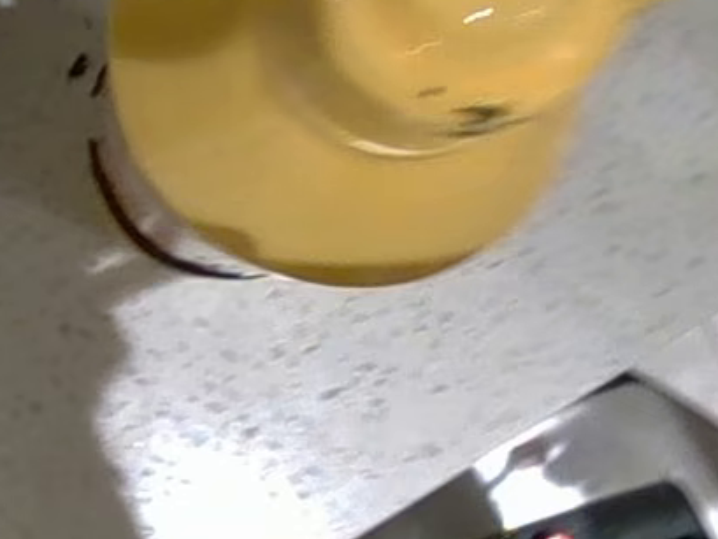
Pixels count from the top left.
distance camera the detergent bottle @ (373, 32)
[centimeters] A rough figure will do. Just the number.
9

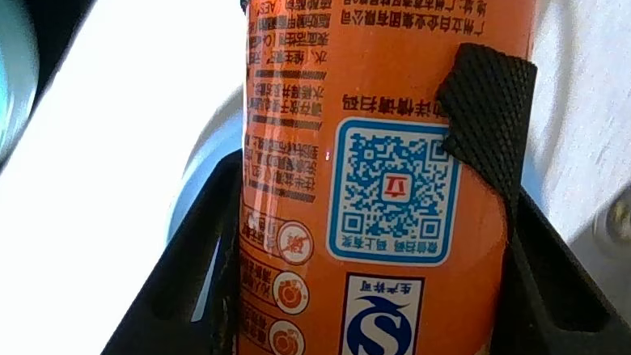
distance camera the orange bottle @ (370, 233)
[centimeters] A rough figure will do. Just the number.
9

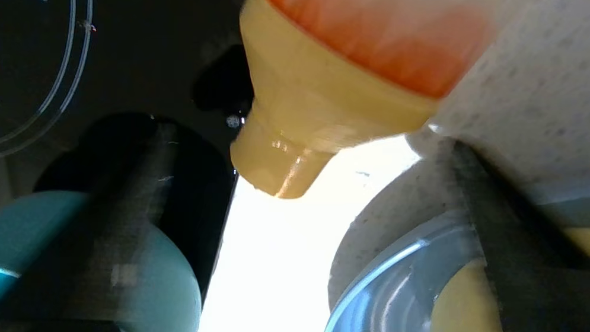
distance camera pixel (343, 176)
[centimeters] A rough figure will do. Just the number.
14

